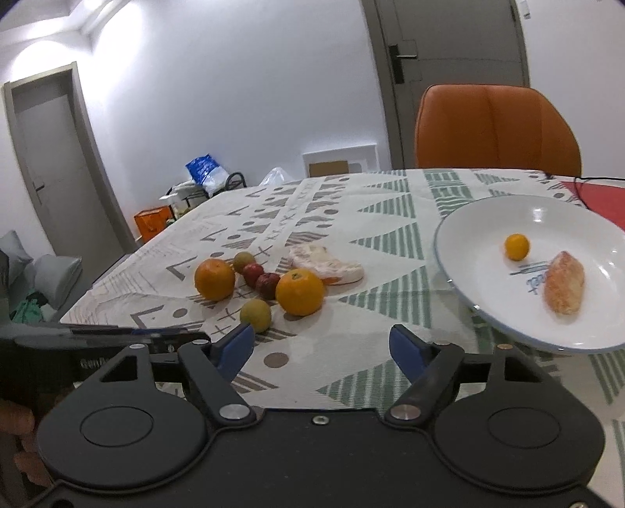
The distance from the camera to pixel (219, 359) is 96 millimeters.
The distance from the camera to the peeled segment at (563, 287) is 156 millimeters.
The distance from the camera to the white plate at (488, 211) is 250 millimeters.
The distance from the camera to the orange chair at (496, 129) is 605 millimeters.
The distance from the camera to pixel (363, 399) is 155 millimeters.
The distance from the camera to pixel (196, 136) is 1843 millimeters.
